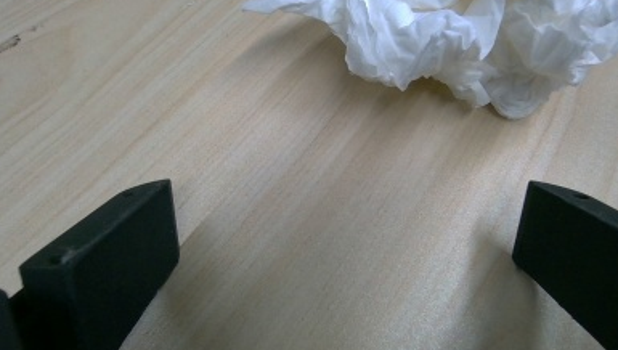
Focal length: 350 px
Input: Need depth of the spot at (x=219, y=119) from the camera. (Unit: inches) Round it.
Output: Around 5 inches.
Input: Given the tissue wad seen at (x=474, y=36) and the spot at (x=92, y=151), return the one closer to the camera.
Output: The tissue wad seen at (x=474, y=36).
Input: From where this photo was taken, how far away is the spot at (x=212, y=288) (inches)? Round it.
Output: Around 4 inches.
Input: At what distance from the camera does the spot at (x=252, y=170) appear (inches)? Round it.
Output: Around 4 inches.
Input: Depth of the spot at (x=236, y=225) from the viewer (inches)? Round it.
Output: Around 4 inches.
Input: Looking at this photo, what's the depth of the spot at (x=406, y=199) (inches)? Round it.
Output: Around 4 inches.
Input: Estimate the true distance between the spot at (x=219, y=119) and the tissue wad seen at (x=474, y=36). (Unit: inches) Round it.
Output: Around 3 inches.
